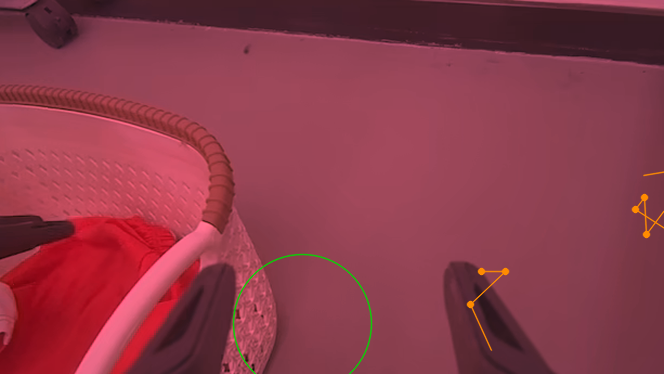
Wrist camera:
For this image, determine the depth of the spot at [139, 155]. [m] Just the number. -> 0.336
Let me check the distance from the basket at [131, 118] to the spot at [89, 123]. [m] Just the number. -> 0.043
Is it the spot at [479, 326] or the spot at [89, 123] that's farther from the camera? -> spot at [89, 123]
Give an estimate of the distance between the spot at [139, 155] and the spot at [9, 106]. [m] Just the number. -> 0.107
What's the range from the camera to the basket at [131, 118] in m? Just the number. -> 0.313
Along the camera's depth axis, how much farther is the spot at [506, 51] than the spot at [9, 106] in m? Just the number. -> 0.108
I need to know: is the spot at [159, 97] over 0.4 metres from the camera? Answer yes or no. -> Yes
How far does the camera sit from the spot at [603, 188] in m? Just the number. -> 0.358
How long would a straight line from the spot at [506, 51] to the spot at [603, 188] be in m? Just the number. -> 0.171
